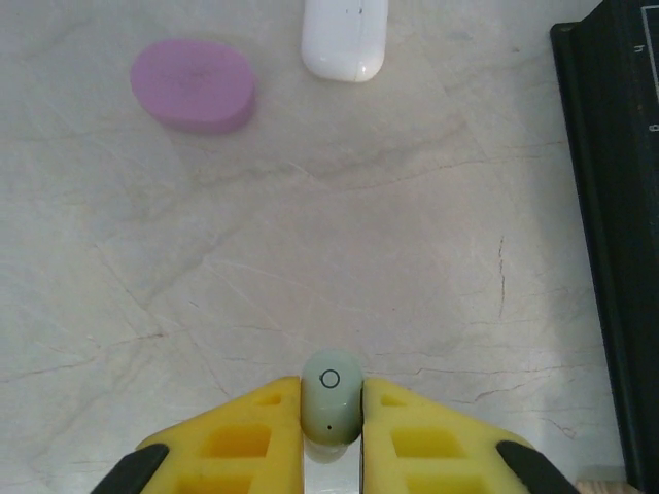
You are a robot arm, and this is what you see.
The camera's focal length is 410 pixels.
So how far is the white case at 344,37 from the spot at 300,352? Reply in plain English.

16.5 centimeters

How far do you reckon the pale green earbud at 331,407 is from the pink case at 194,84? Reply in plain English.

Looks like 17.1 centimeters.

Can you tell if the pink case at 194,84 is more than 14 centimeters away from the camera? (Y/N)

Y.

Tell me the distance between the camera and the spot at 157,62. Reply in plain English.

The spot at 157,62 sits about 19.5 centimeters away.

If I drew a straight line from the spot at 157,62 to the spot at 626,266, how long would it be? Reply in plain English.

Around 25.8 centimeters, point to point.

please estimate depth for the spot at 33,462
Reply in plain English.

Close to 20.0 centimeters.

